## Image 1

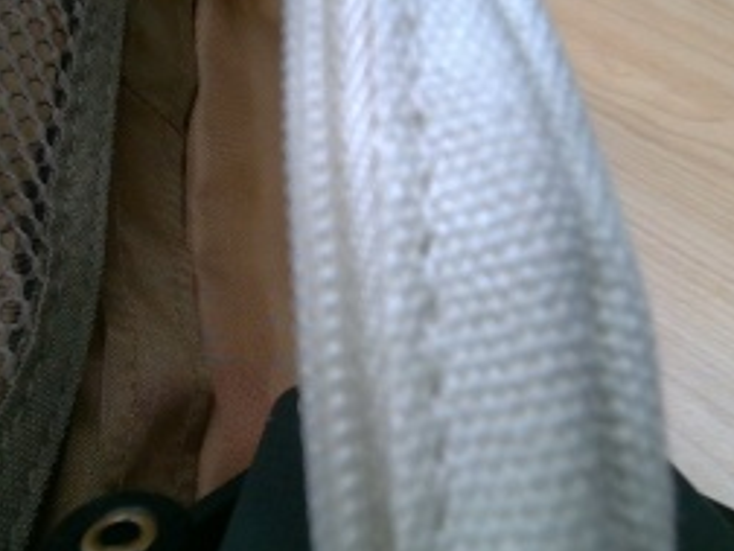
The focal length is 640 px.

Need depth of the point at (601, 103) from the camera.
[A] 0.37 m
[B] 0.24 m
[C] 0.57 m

[B]

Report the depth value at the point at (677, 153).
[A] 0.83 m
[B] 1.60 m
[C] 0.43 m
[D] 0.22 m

[D]

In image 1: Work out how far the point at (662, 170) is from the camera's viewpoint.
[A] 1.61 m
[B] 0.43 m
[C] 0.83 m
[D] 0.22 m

[D]

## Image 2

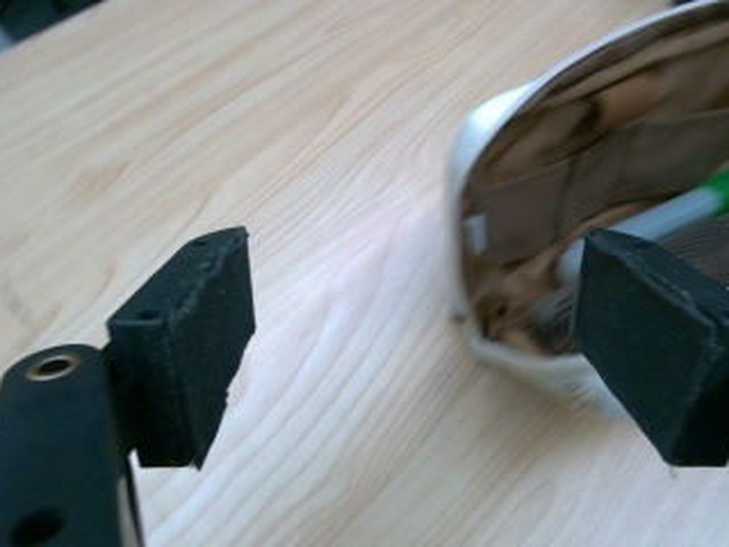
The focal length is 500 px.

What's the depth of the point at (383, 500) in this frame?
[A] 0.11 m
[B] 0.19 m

[B]

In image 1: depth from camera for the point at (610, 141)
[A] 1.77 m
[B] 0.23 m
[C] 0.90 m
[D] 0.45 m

[B]

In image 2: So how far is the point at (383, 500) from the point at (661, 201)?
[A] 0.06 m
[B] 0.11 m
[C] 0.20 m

[C]

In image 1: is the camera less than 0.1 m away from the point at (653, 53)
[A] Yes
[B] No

[B]

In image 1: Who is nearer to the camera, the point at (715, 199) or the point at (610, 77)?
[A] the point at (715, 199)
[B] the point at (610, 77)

[A]

